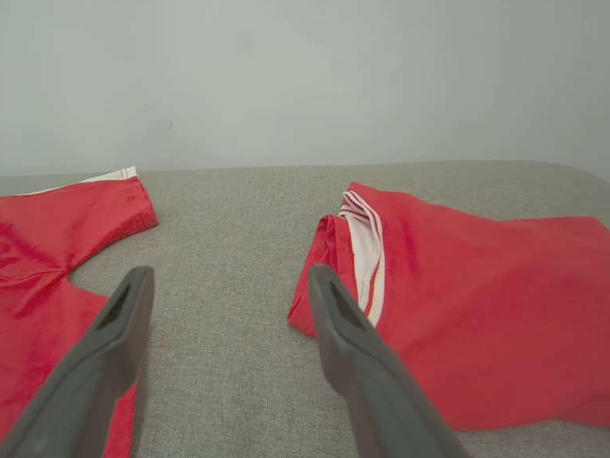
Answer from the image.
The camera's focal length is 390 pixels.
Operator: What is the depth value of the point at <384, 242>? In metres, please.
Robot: 0.283
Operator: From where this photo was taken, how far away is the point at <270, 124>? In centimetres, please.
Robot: 58.7
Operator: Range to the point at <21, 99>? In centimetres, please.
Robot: 55.3
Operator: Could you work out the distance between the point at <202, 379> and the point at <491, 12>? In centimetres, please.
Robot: 53.4
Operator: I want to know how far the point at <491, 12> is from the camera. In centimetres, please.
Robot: 50.8
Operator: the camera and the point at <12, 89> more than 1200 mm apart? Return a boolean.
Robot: False
